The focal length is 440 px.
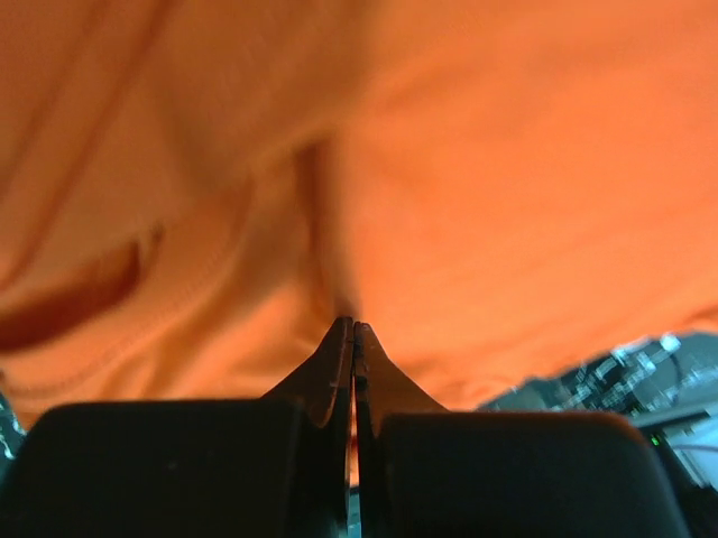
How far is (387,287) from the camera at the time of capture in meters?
0.163

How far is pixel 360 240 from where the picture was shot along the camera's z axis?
137 millimetres

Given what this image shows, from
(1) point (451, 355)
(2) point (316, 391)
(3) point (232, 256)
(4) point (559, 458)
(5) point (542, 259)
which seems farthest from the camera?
(1) point (451, 355)

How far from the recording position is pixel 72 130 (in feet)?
0.300

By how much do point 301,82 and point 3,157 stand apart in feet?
0.214

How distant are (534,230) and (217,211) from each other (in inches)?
4.48

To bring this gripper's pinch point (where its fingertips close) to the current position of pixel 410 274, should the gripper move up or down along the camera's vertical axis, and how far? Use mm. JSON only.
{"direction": "up", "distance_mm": 19}

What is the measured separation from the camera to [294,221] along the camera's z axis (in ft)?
0.424

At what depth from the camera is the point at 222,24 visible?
8.4 centimetres

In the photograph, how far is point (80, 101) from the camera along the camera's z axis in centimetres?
8.8

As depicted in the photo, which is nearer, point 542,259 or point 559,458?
point 559,458

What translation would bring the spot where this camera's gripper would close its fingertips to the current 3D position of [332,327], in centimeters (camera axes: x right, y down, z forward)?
(-0.7, -0.3, -1.7)

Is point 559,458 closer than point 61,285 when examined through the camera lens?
Yes

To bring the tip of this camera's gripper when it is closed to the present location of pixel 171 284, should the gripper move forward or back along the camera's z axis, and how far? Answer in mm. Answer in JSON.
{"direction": "back", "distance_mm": 21}

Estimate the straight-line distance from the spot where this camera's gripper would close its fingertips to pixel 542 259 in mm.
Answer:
88

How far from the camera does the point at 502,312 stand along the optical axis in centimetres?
20.6

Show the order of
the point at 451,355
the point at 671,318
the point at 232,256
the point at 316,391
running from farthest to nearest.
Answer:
the point at 671,318
the point at 451,355
the point at 232,256
the point at 316,391

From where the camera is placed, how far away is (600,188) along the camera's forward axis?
0.515 ft

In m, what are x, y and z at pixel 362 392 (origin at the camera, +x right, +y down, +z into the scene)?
(0.000, 0.023, 0.084)

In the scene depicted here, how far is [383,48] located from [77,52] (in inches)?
2.37

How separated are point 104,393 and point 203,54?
0.122 m

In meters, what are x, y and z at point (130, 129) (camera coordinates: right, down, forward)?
(-0.050, -0.031, 0.093)

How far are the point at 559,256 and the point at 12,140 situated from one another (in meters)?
0.183

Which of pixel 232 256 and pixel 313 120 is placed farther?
pixel 232 256

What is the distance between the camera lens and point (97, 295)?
0.127 metres

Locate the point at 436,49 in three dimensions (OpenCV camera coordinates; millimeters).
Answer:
(18, -52, 100)

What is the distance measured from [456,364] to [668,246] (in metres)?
0.115
